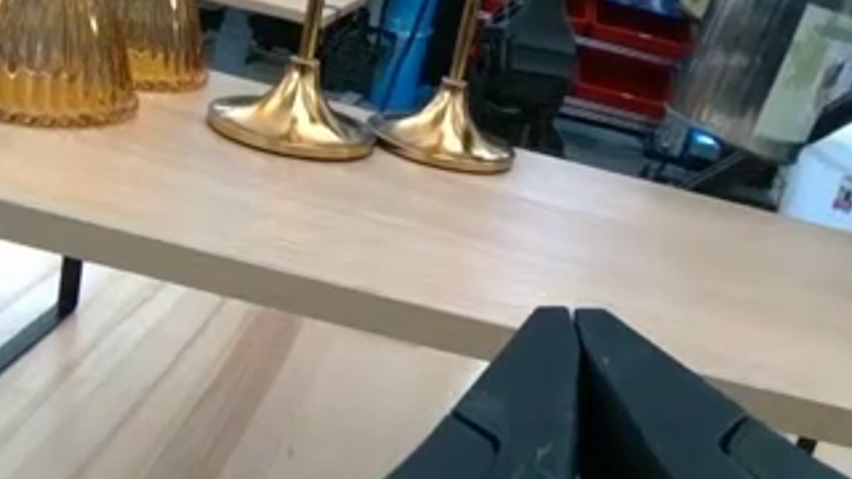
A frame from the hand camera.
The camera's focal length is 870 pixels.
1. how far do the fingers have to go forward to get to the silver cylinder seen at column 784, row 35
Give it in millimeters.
Roughly 344 mm
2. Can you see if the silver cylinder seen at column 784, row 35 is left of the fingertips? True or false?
False
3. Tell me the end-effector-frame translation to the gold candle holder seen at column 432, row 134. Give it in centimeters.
Left 3.9 cm, down 4.2 cm and forward 25.9 cm
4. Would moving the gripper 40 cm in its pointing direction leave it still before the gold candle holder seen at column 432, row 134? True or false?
False
